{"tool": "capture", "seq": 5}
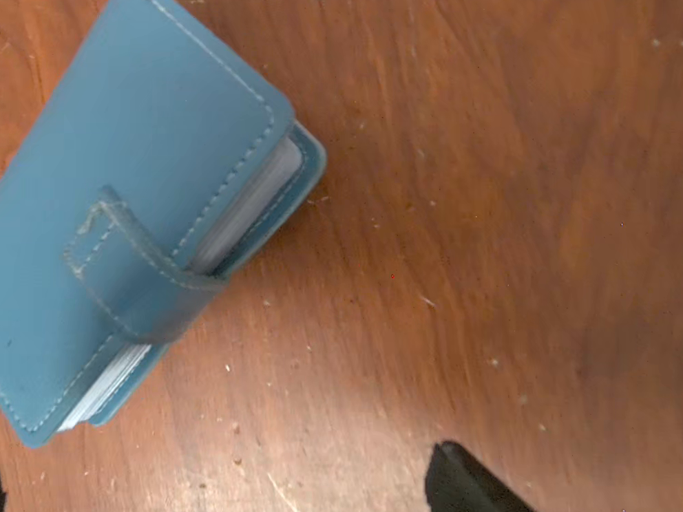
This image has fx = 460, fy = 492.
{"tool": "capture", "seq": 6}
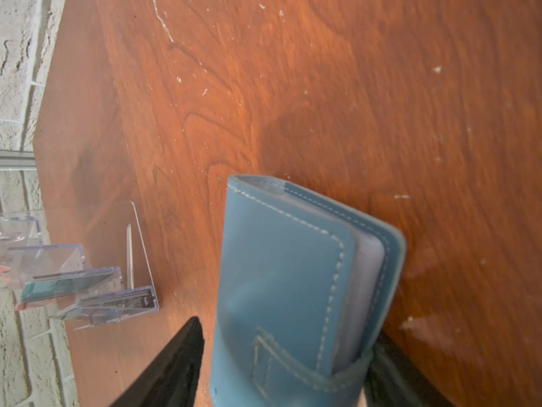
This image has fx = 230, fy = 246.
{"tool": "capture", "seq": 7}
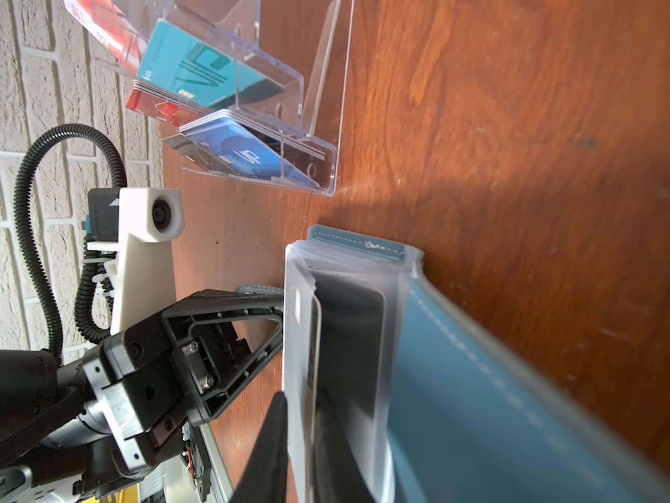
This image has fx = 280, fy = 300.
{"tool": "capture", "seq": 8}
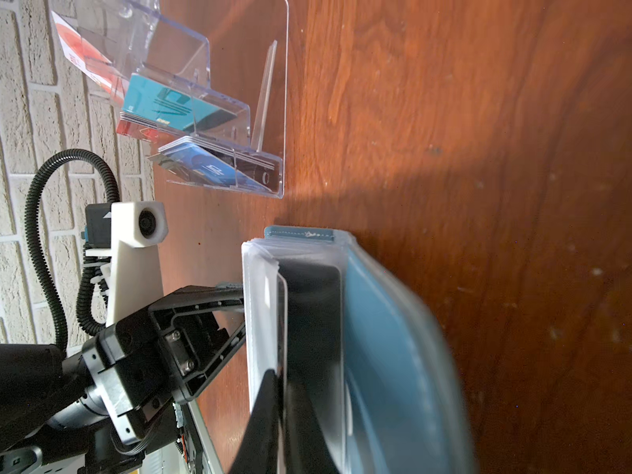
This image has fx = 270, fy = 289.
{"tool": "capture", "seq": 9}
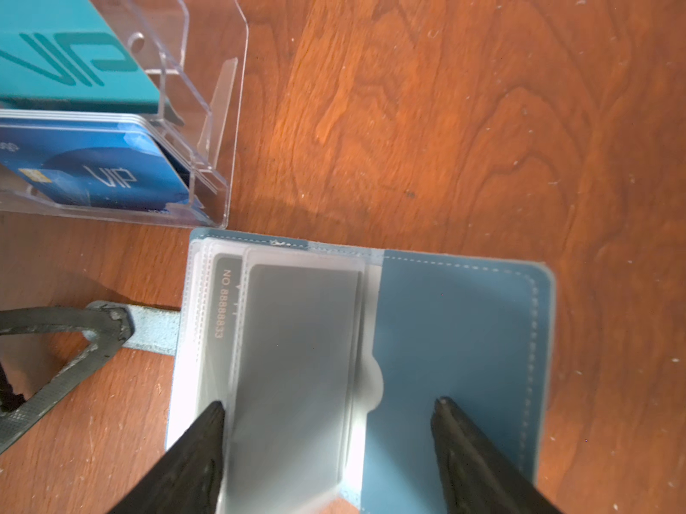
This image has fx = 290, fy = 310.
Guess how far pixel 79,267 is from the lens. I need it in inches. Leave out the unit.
6.1
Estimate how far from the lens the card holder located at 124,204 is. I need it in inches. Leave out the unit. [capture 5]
3.9
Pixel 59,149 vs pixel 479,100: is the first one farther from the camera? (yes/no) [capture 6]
Yes
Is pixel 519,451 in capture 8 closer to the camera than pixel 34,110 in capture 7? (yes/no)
Yes
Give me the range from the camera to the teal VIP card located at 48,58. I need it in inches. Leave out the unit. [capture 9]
3.8
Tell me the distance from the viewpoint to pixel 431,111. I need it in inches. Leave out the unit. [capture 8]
3.7
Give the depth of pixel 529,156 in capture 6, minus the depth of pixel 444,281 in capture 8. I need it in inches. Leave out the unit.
-1.4
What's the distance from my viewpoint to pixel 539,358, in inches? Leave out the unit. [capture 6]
2.5
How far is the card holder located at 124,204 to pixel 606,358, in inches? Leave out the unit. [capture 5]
4.7
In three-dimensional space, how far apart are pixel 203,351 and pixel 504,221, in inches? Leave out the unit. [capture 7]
6.3
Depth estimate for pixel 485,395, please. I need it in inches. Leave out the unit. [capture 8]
3.5
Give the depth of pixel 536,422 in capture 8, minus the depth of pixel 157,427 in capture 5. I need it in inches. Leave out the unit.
-2.6
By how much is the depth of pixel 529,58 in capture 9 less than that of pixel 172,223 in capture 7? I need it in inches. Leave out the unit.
1.4
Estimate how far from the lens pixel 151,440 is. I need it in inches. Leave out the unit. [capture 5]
5.9
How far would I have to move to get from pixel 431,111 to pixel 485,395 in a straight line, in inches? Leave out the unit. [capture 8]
3.4
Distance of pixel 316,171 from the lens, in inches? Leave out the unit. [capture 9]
5.7
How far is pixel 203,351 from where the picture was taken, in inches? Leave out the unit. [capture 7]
6.4
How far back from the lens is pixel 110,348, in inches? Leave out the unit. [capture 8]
5.8
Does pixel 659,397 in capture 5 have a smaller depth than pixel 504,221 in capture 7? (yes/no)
No
